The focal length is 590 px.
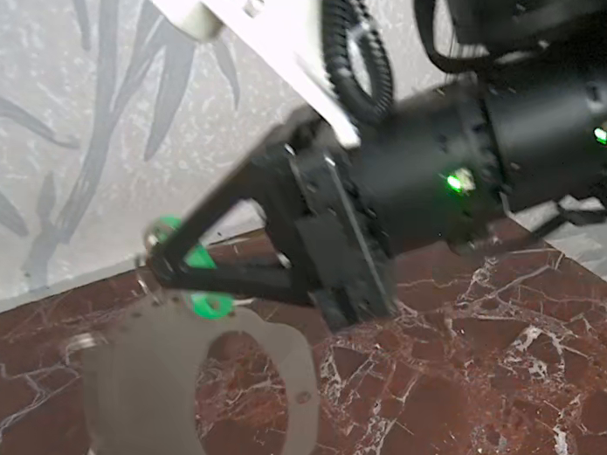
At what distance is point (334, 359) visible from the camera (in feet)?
1.97

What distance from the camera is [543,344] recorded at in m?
0.62

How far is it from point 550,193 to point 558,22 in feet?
0.19

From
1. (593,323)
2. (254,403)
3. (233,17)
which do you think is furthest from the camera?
(593,323)

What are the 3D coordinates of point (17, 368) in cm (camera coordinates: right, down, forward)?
(-24.1, 12.3, 58.9)

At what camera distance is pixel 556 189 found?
0.724ft

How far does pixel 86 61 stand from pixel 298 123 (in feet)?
1.48

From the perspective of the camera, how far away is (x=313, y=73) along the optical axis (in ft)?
0.76

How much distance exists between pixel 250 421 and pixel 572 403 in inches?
12.69

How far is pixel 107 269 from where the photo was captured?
0.74 m

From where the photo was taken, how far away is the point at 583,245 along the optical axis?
0.82 meters

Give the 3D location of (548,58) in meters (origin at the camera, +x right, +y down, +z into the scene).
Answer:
(0.092, -0.059, 0.217)

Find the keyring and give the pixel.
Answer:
[144,410]

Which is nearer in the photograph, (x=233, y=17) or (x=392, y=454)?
(x=233, y=17)

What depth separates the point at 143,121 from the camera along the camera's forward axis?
0.71 m

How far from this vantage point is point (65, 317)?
0.64 meters

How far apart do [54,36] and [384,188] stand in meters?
0.48

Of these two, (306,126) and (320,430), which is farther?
(320,430)
